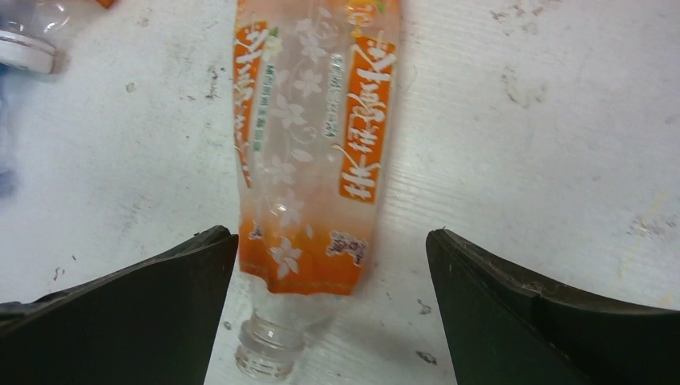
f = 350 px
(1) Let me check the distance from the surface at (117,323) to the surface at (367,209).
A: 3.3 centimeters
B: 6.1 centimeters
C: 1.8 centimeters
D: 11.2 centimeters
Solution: D
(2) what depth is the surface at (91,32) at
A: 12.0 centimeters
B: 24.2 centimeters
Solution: B
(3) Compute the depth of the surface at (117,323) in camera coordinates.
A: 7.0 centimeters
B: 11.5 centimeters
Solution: A
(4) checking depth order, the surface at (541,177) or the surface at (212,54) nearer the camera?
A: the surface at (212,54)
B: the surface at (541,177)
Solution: B
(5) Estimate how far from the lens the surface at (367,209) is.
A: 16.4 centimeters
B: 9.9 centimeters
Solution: A
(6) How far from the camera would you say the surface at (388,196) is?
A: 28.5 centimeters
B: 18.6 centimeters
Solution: B
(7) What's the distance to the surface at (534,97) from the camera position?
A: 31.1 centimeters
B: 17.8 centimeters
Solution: B
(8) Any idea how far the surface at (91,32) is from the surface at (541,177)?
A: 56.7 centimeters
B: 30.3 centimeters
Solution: B
